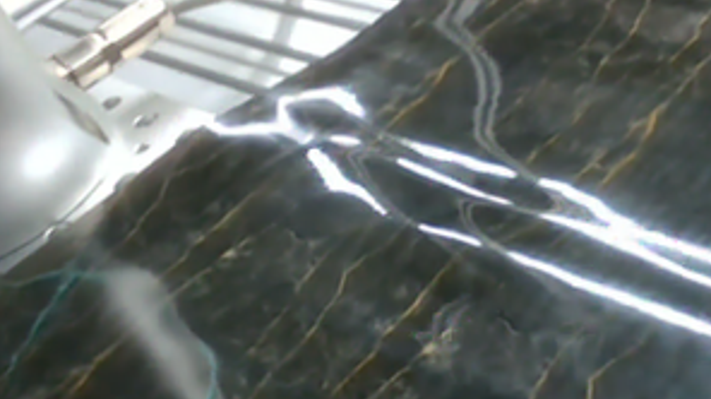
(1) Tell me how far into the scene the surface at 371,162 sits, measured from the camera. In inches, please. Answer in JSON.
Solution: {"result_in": 23.0}
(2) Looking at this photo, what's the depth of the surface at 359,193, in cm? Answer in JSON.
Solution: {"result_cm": 56.7}
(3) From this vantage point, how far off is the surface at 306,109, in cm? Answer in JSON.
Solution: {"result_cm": 65.1}
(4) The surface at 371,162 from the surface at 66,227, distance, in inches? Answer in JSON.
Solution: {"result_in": 7.0}
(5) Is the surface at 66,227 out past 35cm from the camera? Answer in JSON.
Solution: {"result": true}
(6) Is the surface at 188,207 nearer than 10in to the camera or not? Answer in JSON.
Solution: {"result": false}
